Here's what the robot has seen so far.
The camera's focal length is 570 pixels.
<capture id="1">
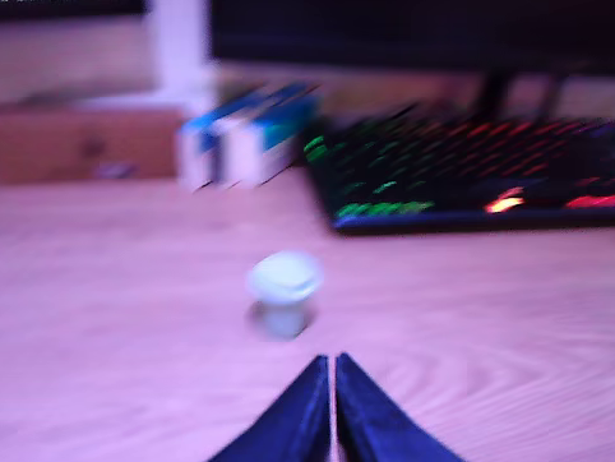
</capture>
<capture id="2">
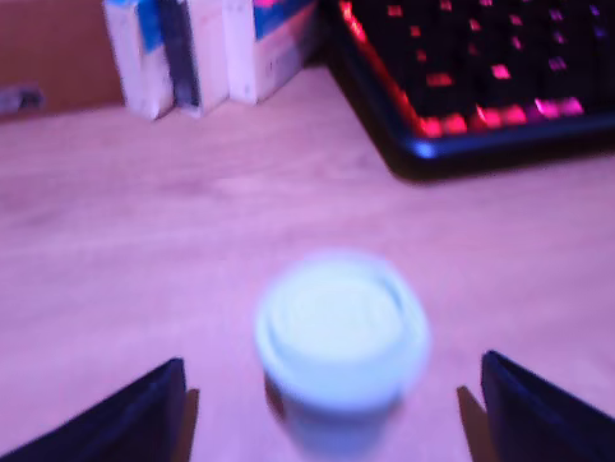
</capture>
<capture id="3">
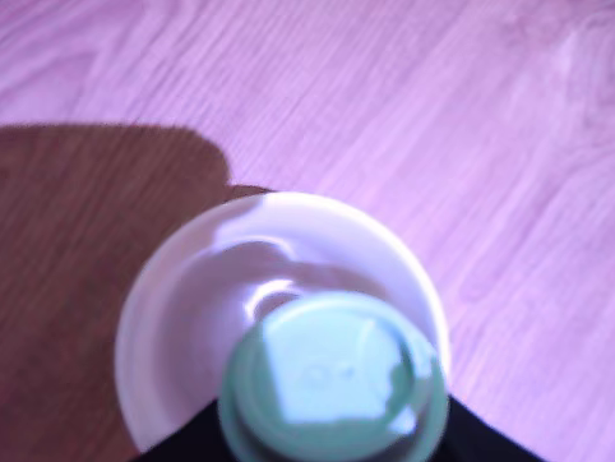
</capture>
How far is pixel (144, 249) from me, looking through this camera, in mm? Around 219 mm.
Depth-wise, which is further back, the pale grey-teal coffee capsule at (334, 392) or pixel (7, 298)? Pixel (7, 298).
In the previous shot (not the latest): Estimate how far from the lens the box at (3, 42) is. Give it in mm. Around 242 mm.
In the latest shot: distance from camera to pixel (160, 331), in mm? Around 151 mm.
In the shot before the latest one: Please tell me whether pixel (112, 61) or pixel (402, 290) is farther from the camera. Pixel (112, 61).
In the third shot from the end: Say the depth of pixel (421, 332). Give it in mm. Around 340 mm.
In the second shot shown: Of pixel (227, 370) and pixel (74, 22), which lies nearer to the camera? Pixel (227, 370).
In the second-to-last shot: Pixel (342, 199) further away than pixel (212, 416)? Yes.
